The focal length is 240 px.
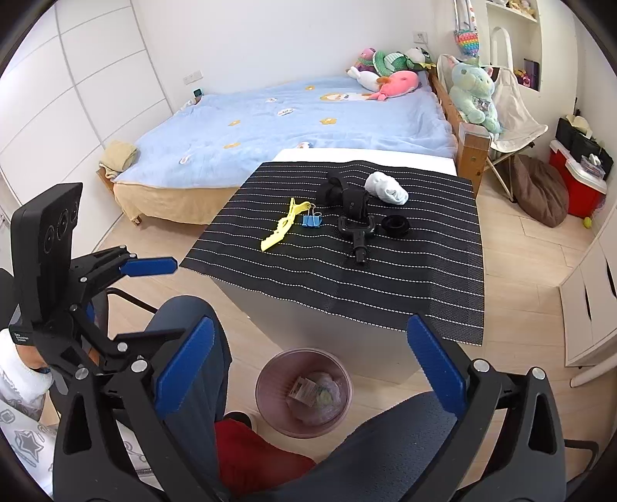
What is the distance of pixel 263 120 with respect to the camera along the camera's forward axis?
3.179 feet

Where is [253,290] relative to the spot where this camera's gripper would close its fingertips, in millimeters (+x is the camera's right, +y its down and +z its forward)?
(-69, 14, 159)

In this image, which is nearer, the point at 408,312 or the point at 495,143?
the point at 408,312

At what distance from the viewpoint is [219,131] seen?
1010 mm

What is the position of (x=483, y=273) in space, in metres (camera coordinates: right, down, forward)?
(0.215, 0.028, 0.234)

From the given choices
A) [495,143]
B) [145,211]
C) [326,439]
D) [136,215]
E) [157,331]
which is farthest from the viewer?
[136,215]

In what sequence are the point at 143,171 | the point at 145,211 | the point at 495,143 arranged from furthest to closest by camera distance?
the point at 145,211, the point at 143,171, the point at 495,143

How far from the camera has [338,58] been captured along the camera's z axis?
1177mm

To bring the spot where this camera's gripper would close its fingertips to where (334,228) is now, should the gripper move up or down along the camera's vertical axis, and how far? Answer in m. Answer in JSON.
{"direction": "up", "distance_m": 0.067}

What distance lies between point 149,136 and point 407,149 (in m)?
1.60

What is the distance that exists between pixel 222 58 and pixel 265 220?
6.228 feet

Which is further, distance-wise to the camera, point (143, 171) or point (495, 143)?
point (143, 171)

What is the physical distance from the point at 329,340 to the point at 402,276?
24.2cm

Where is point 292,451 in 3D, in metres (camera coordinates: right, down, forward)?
(-0.047, 0.573, 0.498)

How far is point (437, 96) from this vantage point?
79.8cm

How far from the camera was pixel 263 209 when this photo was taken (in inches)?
15.49

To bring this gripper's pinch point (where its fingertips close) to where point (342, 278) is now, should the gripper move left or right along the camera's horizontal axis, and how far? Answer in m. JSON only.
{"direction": "right", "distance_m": 0.039}

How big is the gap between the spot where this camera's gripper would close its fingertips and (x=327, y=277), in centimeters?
15.1

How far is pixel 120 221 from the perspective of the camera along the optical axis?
1584mm

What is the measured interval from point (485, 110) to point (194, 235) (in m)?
1.60

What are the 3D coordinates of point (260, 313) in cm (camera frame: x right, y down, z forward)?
(-9.4, 12.4, 45.1)

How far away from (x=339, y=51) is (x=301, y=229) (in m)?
1.50

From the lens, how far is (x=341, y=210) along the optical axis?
1.118 ft

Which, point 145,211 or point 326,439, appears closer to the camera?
point 326,439

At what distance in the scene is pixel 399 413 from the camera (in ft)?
0.64

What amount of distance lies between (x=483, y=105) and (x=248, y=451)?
4.632 ft

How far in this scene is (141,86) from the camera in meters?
1.42
